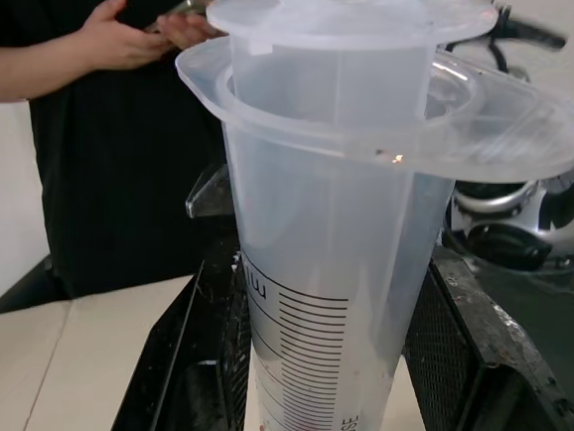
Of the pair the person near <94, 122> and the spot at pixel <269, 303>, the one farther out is the person near <94, 122>.
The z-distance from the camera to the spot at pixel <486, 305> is 2.5 inches.
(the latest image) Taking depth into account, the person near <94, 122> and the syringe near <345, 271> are 23.8 inches apart.
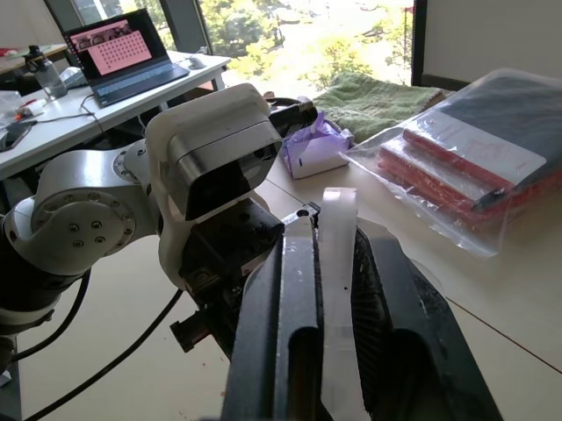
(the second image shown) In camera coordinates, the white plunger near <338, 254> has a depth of 3.3 inches.
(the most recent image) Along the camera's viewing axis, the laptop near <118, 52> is 40.2 inches out.
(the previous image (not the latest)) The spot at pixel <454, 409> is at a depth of 2.5 inches.
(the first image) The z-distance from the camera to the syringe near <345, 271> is 2.4 inches.
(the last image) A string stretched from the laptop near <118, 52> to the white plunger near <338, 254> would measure 45.5 inches.
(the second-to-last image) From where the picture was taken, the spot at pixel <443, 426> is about 2.6 inches away.
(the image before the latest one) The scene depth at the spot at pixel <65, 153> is 23.0 inches.
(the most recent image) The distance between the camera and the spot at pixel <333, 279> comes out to 3.2 inches.
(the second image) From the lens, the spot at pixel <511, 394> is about 10.1 inches away.
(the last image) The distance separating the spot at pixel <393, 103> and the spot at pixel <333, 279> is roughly 23.3 inches.
